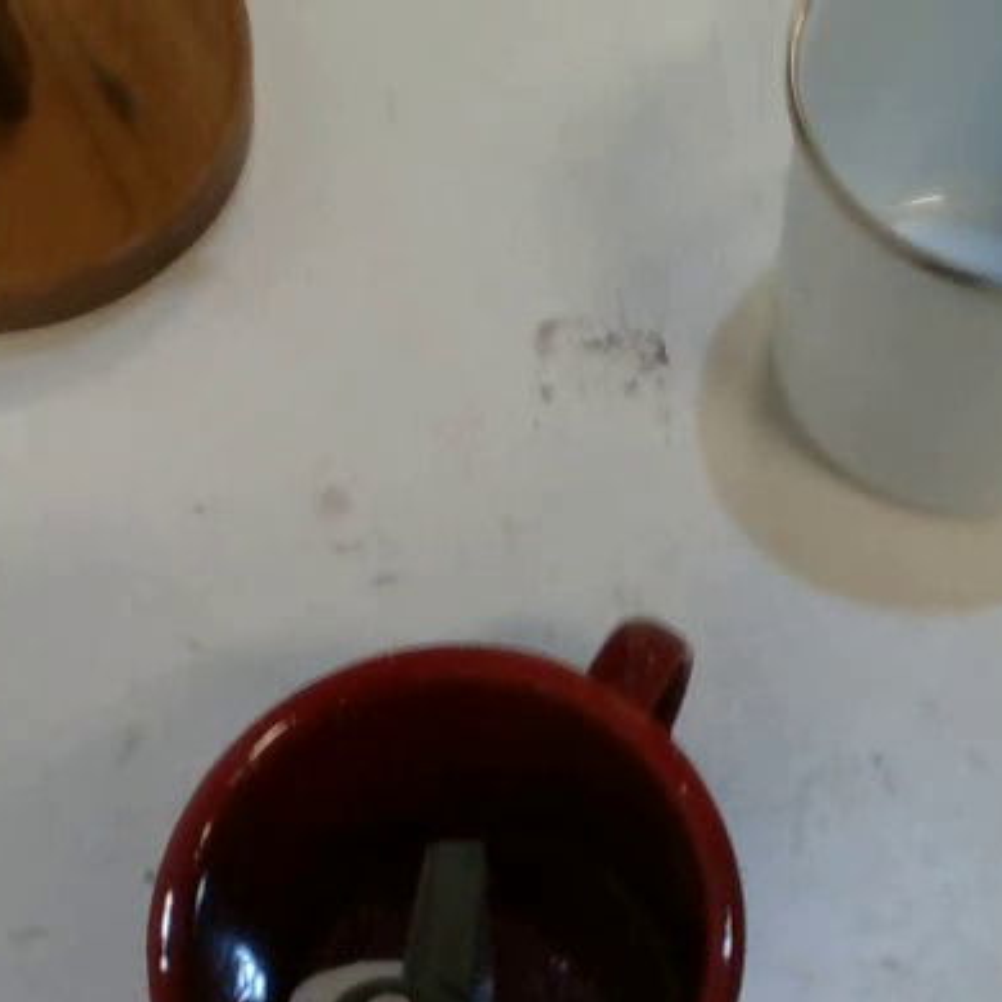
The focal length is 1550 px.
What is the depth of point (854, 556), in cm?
37.6
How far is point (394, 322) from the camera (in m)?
0.41
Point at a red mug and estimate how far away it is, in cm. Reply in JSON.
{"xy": [527, 756], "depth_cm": 30.3}
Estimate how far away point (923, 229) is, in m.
0.39
